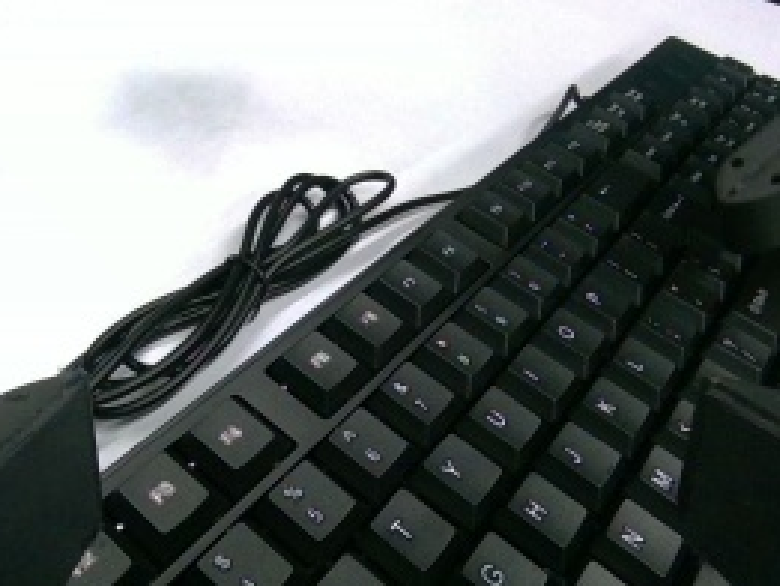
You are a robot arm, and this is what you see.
Q1. Locate any letter keys with one point.
A1. (446, 494)

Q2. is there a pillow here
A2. no

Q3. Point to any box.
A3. box not visible

